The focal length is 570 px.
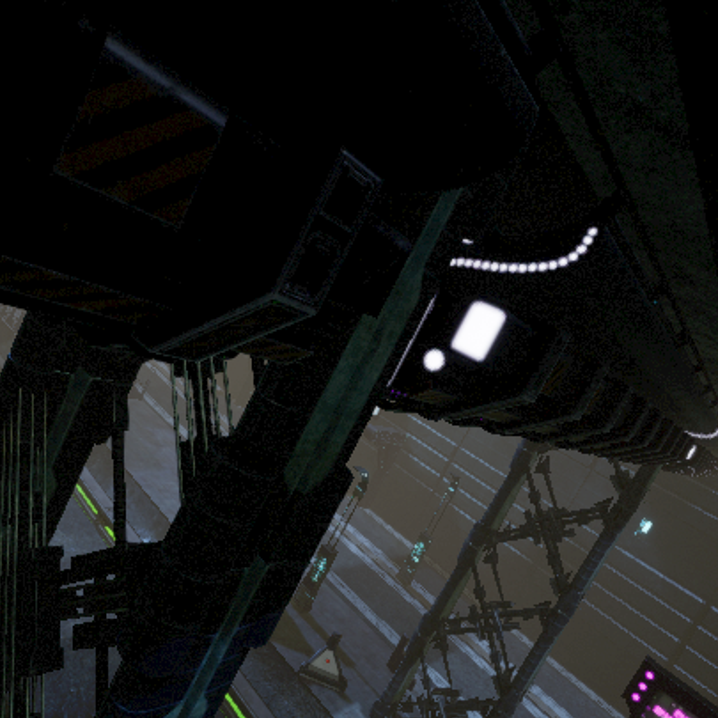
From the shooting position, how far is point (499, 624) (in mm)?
15332

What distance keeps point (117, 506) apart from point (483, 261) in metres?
3.64

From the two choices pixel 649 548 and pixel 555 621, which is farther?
pixel 649 548

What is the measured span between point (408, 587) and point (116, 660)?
14219mm

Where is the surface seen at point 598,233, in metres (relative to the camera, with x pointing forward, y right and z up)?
(3.39, 1.35, 0.73)

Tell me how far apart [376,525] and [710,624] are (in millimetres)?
14780

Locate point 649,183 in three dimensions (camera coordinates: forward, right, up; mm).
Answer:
(3466, 1670, 1026)

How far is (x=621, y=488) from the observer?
47.4 feet

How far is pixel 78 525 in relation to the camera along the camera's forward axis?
1969cm

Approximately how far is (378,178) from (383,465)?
103 ft

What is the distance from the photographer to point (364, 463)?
112 ft

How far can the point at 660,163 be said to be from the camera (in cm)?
315

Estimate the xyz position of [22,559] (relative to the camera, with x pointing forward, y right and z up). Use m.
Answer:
(3.96, -2.48, -1.47)

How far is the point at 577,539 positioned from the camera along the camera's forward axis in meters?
27.3

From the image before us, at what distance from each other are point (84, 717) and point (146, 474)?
1117 centimetres

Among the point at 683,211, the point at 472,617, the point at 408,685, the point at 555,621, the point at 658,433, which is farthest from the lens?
the point at 408,685

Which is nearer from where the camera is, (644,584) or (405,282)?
(405,282)

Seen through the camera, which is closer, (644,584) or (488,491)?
(644,584)

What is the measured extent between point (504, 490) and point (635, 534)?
45.3ft

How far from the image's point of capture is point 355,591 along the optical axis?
23.4 meters

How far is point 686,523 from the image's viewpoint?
25.3m

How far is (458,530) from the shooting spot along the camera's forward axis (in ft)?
99.8

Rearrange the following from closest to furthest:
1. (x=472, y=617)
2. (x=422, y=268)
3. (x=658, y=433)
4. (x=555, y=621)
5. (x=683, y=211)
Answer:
1. (x=422, y=268)
2. (x=683, y=211)
3. (x=658, y=433)
4. (x=555, y=621)
5. (x=472, y=617)
